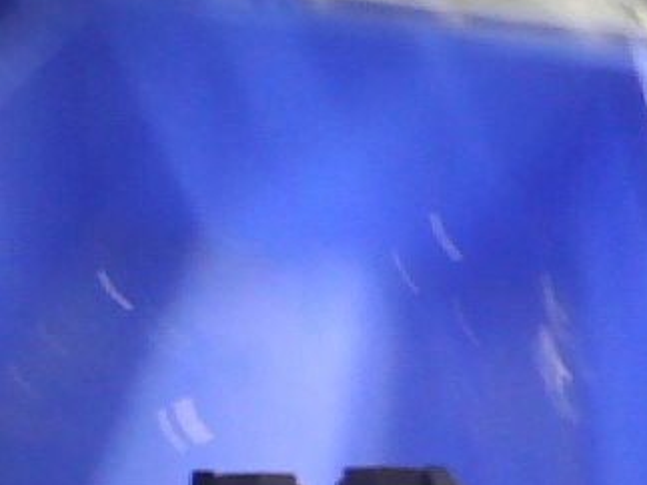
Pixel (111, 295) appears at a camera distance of 60.7 cm.
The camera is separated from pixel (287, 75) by 60.2 cm.
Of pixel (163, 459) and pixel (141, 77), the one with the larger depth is pixel (141, 77).
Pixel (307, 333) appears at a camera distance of 58.9 cm.
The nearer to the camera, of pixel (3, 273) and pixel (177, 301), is pixel (3, 273).
